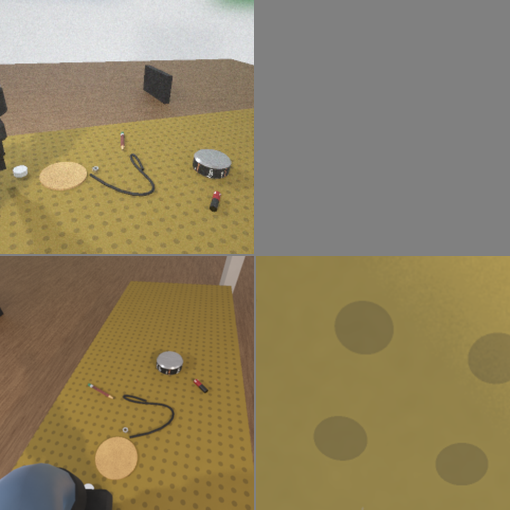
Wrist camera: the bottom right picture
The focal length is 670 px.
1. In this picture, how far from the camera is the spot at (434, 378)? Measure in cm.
12.6 cm.
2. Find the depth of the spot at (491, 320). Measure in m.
0.119 m.
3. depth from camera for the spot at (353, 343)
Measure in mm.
124 mm.
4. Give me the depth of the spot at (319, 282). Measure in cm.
11.8 cm.
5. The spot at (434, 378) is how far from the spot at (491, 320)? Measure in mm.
16 mm.
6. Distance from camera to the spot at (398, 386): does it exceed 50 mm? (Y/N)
Y.
